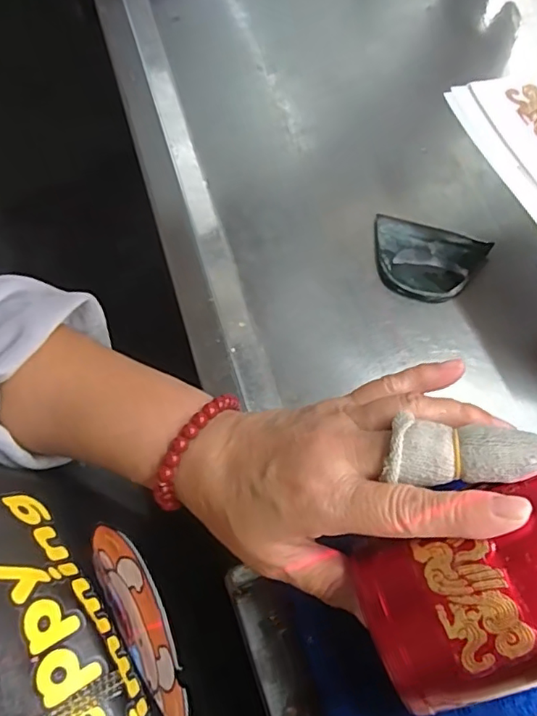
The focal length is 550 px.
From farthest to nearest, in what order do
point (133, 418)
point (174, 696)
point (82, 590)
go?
point (174, 696) > point (133, 418) > point (82, 590)

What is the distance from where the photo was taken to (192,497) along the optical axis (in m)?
0.260

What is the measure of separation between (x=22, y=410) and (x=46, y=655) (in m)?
0.130

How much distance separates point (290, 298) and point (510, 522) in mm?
230

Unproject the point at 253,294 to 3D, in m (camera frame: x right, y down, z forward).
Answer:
(-0.009, -0.042, 0.384)

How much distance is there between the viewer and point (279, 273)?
1.300 feet

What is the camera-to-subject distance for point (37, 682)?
19.6 cm

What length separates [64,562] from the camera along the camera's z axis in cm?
23.9

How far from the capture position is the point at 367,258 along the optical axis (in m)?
0.395

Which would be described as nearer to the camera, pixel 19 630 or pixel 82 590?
pixel 19 630

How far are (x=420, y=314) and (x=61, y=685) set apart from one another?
293 mm

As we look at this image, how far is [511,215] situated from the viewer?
1.354 ft

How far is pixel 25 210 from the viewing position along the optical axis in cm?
108.9

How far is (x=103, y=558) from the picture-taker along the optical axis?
12.03 inches

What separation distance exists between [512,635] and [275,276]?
272 mm

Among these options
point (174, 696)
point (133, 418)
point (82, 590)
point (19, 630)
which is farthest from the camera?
point (174, 696)

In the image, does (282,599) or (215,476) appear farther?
(282,599)

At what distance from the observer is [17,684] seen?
0.190 meters

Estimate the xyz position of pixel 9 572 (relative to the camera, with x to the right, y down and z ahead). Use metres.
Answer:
(-0.095, 0.080, 0.208)

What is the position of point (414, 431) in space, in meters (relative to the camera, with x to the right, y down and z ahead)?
(0.060, 0.031, 0.220)

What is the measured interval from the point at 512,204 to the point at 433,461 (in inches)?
11.07

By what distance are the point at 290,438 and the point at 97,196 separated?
95.0 cm
